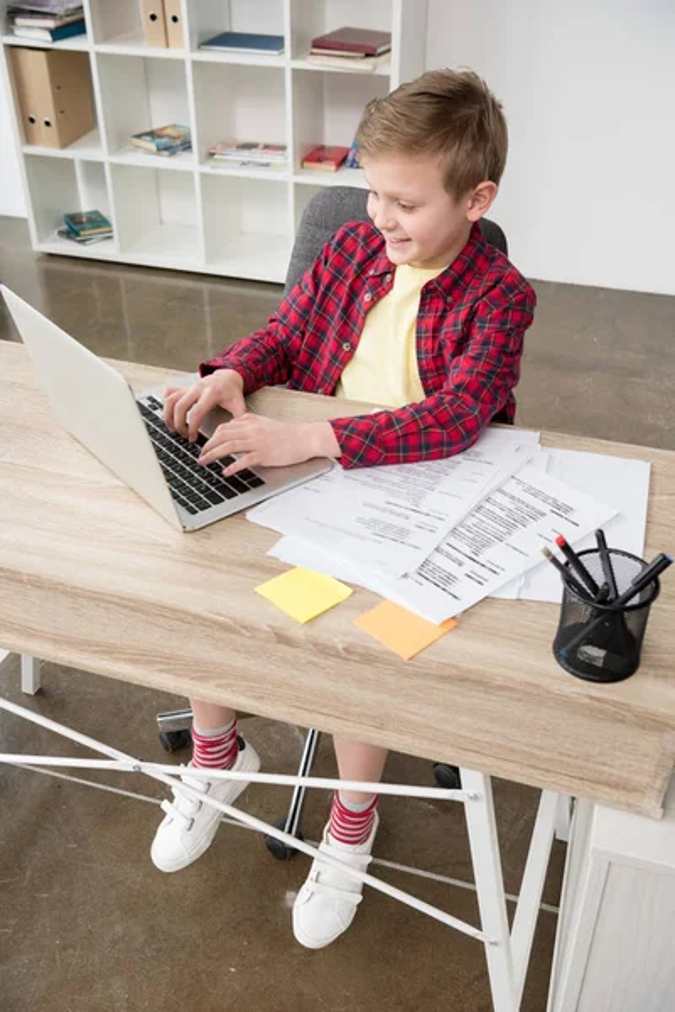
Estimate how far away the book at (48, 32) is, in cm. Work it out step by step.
Opposite edges: (13, 33), (85, 27)
Real span across the view ≈ 27.0 cm
Span in the image = √((85 − 13)² + (33 − 27)²) = 72 px
Focal length ≈ 940 px
Distance from the camera = focal length × real span / span in the image = 940 × 27.0 / 72 = 352.5 cm
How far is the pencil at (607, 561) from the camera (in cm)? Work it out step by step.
Opposite edges: (598, 529), (614, 600)
Real span across the view ≈ 7.1 cm
Span in the image = √((614 − 598)² + (600 − 529)²) = 73 px
Distance from the camera = focal length × real span / span in the image = 940 × 7.1 / 73 = 91.4 cm
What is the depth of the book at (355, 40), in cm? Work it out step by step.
Opposite edges: (311, 41), (391, 44)
Real span across the view ≈ 27.3 cm
Span in the image = √((391 − 311)² + (44 − 41)²) = 80 px
Distance from the camera = focal length × real span / span in the image = 940 × 27.3 / 80 = 320.8 cm
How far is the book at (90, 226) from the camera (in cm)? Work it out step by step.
Opposite edges: (64, 226), (110, 222)
Real span across the view ≈ 19.9 cm
Span in the image = √((110 − 64)² + (226 − 222)²) = 46 px
Distance from the camera = focal length × real span / span in the image = 940 × 19.9 / 46 = 406.7 cm
